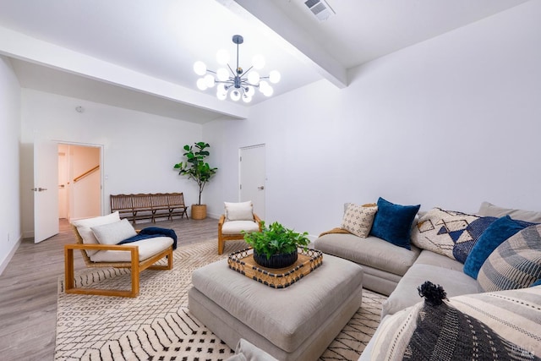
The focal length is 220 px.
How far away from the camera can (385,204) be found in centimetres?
265

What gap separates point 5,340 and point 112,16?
3.06 m

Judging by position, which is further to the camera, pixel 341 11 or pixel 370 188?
pixel 370 188

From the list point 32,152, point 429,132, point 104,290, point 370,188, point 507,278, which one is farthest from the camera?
point 32,152

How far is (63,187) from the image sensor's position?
6.25 m

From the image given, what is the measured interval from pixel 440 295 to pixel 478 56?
3194mm

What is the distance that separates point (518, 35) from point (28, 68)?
21.4ft

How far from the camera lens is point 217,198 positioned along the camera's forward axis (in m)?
6.22

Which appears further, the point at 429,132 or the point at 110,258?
the point at 429,132

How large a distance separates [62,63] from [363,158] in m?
4.45

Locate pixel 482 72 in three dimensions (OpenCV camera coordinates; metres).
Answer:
(2.37, -1.21, 2.43)

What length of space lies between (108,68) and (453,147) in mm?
4899

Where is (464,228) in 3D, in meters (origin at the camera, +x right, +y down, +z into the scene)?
(1.82, 0.45, 2.04)

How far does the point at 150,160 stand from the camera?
19.3 feet

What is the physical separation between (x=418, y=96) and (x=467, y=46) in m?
0.65

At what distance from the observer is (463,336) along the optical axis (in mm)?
429

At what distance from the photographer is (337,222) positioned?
3.68m

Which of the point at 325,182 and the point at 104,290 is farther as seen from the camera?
the point at 325,182

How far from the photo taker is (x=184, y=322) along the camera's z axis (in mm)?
1758

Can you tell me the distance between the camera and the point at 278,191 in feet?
15.1

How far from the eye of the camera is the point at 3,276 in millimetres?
2498

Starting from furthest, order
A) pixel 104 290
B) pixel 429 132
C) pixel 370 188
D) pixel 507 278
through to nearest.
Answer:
1. pixel 370 188
2. pixel 429 132
3. pixel 104 290
4. pixel 507 278

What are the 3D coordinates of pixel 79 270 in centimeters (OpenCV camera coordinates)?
(-235, 112, 269)
